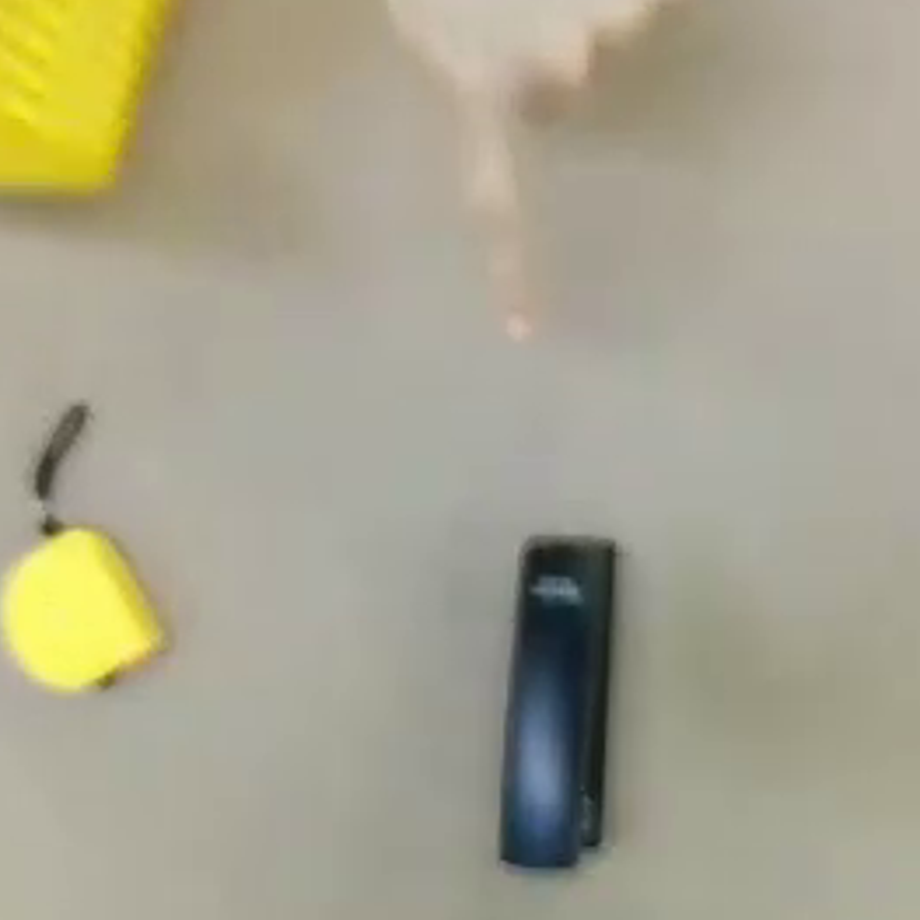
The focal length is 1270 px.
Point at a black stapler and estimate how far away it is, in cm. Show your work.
Location: (550, 704)
Edge pixels: (549, 870), (567, 535)
Size in pixels = sqrt((567 - 549)^2 + (870 - 535)^2) = 335 px
Actual size ≈ 11.5 cm
Distance from the camera = focal length * actual size / size in pixels = 1270 * 11.5 / 335 = 43.6 cm
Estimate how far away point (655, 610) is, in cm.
46.1
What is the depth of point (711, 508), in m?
0.451
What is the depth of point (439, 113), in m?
0.459
